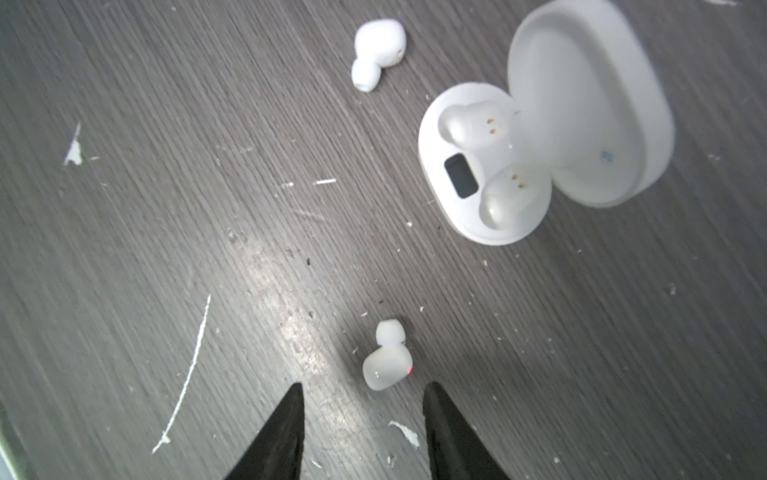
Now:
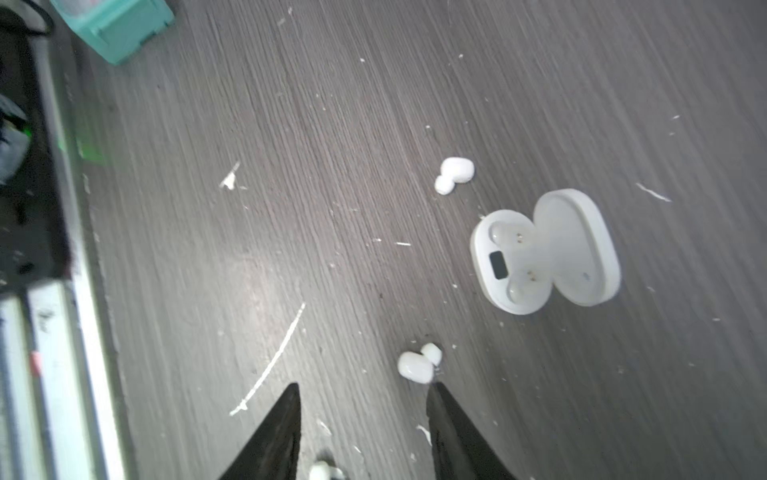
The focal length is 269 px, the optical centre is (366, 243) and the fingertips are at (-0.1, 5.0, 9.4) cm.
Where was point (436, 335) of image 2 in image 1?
[394, 299]
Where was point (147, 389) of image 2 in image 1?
[49, 440]
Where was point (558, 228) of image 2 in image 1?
[551, 85]
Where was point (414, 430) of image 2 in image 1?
[387, 428]
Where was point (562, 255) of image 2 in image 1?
[564, 131]
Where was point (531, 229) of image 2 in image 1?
[507, 104]
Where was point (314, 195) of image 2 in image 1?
[189, 143]
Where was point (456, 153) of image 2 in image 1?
[376, 18]
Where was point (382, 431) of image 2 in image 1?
[345, 437]
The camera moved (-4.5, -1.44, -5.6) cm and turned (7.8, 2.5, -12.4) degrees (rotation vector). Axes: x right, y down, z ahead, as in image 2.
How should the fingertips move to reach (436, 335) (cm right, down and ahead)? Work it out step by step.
Same point in image 1: (394, 299)
Lens distortion: small
With the camera's turn undone = (394, 299) rotated by (-7.8, -2.5, 12.4) degrees = (366, 342)
Disparity in x = 366 − 436 = -70 px
Pixels from centre = 366 − 366 = 0 px
Depth = (focal length × move right − pixels from centre × move ahead) ÷ disparity = (269 × (-4.5) − 0 × (-5.6)) ÷ (-70) = (-1210.5 − 0) ÷ (-70) = -1210.5 ÷ (-70) = 17.3 cm
Right of the camera ≈ 4.5 cm
Down from the camera ≈ 5.6 cm
Offset = (right, down, depth) − fingertips = (4.5, 5.6, 17.3) − (-0.1, 5.0, 9.4) = (4.6, 0.6, 7.9) cm
Between the fingers? no
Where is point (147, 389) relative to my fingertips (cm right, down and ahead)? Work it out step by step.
Same point in image 1: (49, 440)
Lens distortion: small
With the camera's turn undone = (49, 440) rotated by (-7.8, -2.5, 12.4) degrees = (-63, 427)
Disparity in x = -63 − 147 = -210 px
Pixels from centre = -63 − 366 = -429 px
Depth = (focal length × move right − pixels from centre × move ahead) ÷ disparity = (269 × (-4.5) − (-429) × (-5.6)) ÷ (-210) = (-1210.5 − 2402.4) ÷ (-210) = -3612.9 ÷ (-210) = 17.2 cm
Right of the camera ≈ -14.1 cm
Down from the camera ≈ 8.8 cm
Offset = (right, down, depth) − fingertips = (-14.1, 8.8, 17.2) − (-0.1, 5.0, 9.4) = (-14.0, 3.8, 7.8) cm
Between the fingers? no
